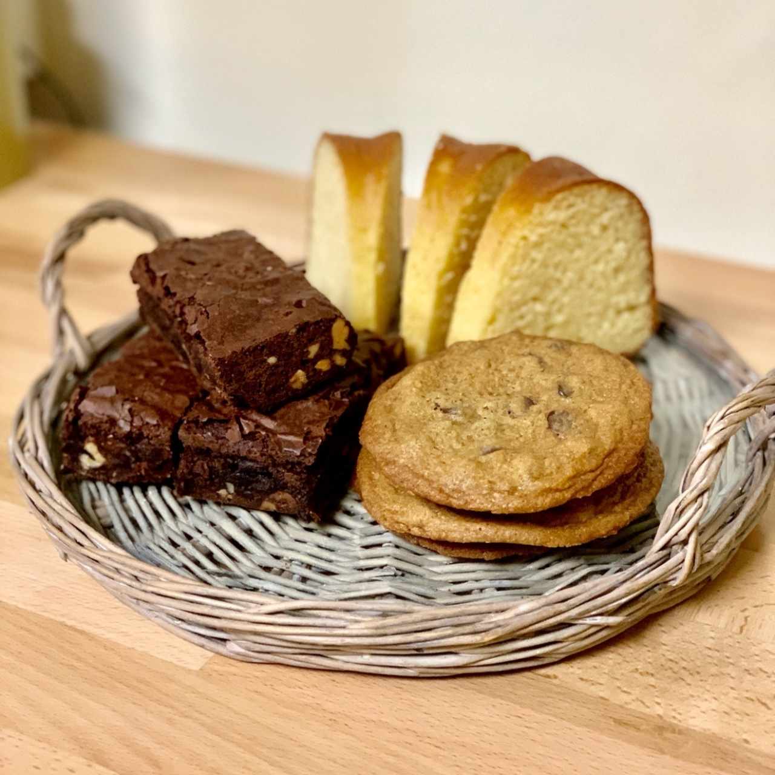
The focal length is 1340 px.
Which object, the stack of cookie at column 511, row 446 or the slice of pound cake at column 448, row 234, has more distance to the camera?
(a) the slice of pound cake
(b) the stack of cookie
(a) the slice of pound cake
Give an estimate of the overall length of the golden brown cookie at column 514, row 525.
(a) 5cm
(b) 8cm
(b) 8cm
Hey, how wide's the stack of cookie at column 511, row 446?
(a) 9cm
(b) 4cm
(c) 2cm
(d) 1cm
(a) 9cm
